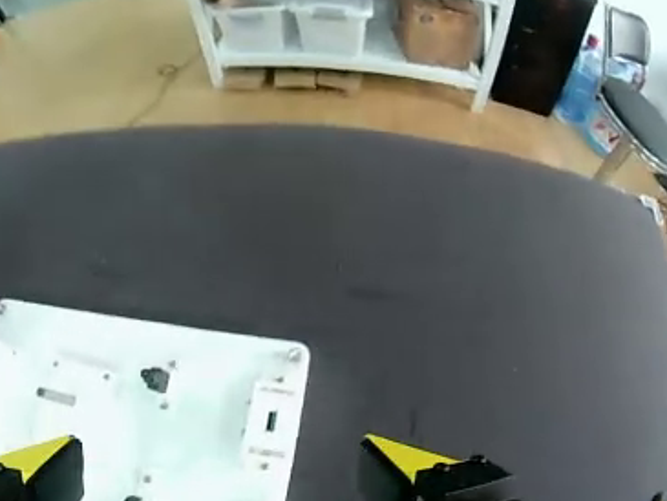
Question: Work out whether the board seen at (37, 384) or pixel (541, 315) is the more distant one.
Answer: pixel (541, 315)

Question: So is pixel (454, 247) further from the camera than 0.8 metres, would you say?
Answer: no

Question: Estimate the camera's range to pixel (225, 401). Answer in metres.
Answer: ~0.241 metres

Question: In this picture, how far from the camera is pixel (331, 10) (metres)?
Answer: ~1.135 metres

